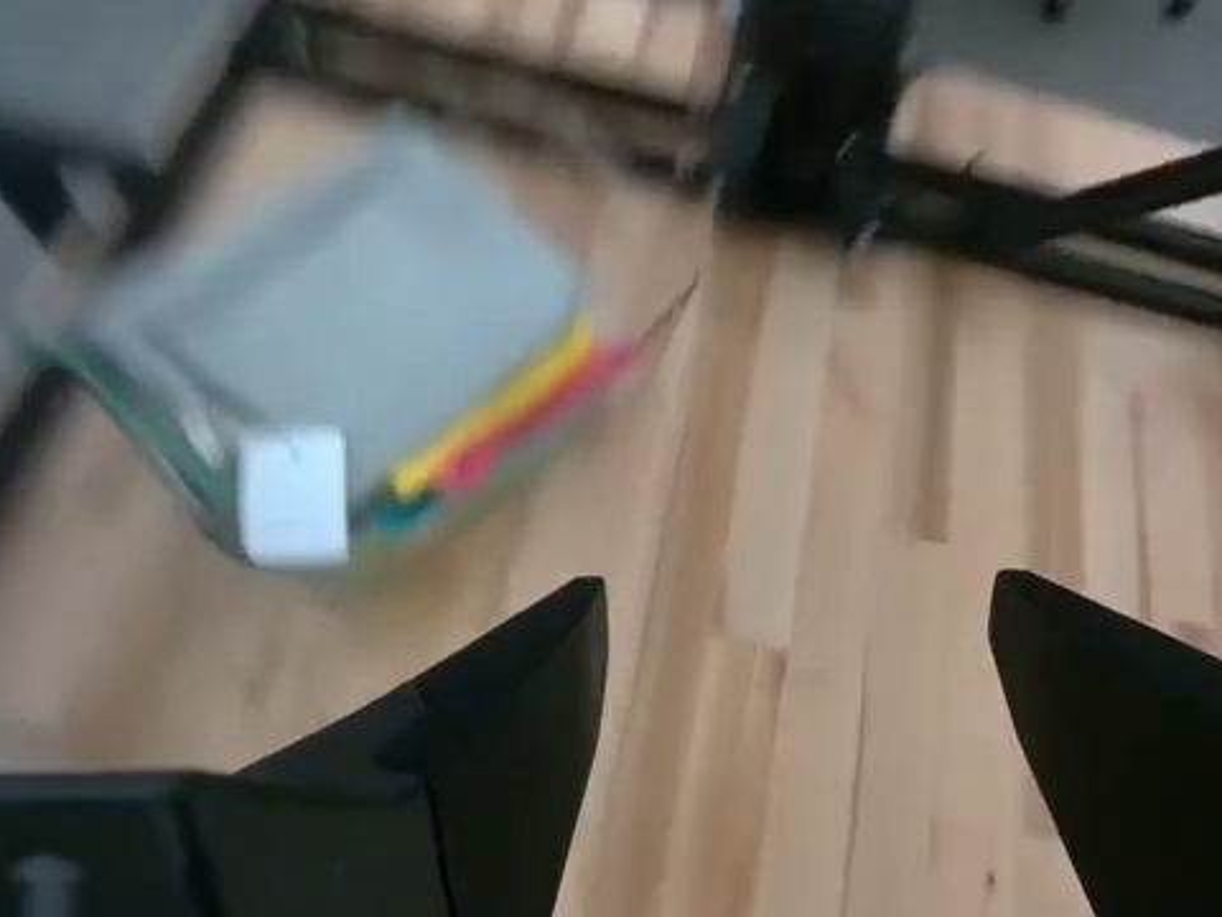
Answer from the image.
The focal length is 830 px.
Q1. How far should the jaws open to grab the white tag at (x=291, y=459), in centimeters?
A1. 3.8 centimeters or so.

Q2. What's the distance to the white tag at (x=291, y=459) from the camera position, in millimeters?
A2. It's 307 millimeters away.

